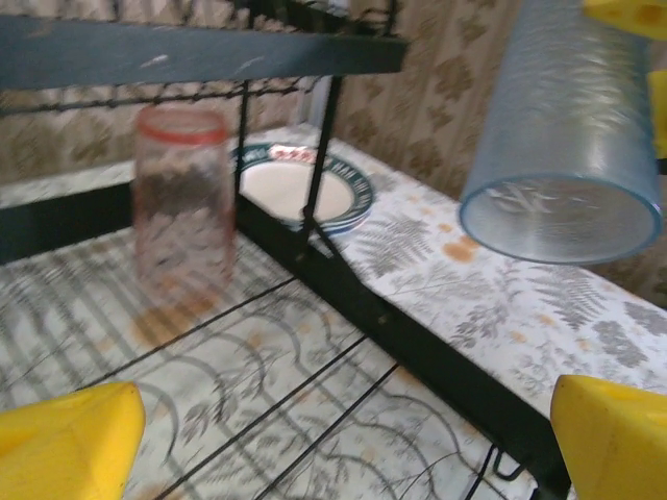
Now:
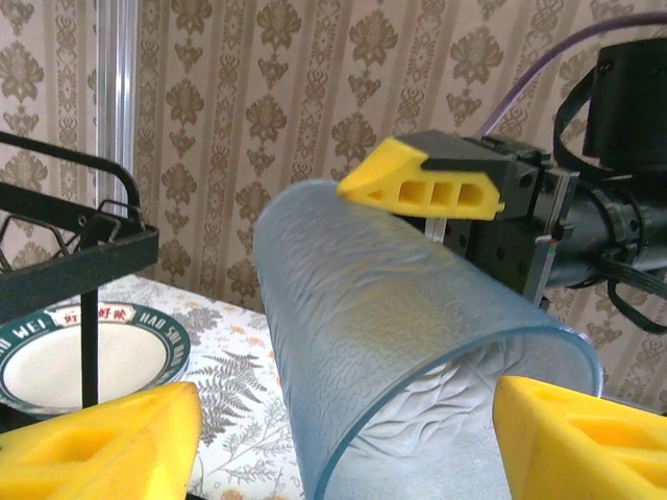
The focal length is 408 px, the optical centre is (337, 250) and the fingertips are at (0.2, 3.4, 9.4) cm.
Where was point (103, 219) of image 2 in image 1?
[365, 26]
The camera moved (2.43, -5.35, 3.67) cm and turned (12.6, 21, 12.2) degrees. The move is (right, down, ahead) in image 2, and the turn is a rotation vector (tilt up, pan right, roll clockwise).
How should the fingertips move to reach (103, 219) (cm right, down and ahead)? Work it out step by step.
In image 1: (365, 26)
Lens distortion: small
Without the rotation = (365, 26) rotated by (-12.6, -21, -12.2) degrees = (178, 137)
Shift in y = 137 - 219 = -82 px
Pixels from centre = 137 - 250 = -113 px
Depth = (focal length · move down - pixels from centre · move ahead) / shift = (408 · (-5.35) - (-113) · 3.67) / (-82) = (-2182.8 - (-414.71)) / (-82) = -1768.09 / (-82) = 21.6 cm
Right of the camera ≈ -12.6 cm
Down from the camera ≈ -1.7 cm
From the fingertips = (right, down, depth) - fingertips = (-12.6, -1.7, 21.6) - (0.2, 3.4, 9.4) = (-12.8, -5.1, 12.2) cm
Between the fingers? no
